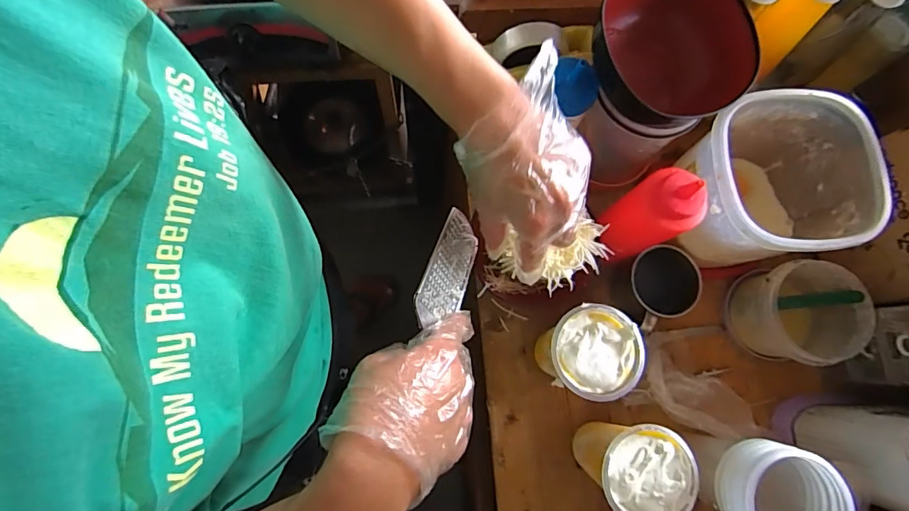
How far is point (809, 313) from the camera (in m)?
0.535
